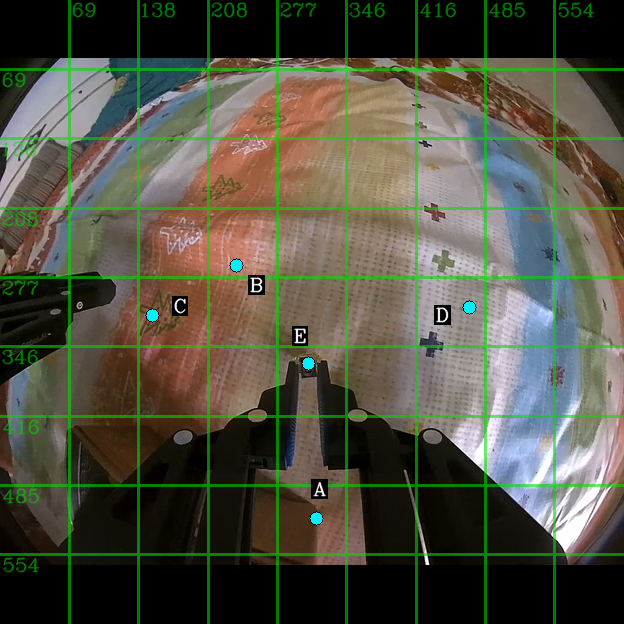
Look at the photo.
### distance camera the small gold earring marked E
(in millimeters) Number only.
131

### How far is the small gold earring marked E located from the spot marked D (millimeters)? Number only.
111

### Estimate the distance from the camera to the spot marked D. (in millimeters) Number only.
134

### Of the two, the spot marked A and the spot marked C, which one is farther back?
spot marked C

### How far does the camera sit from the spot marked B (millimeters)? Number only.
160

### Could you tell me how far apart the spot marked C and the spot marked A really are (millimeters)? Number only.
179

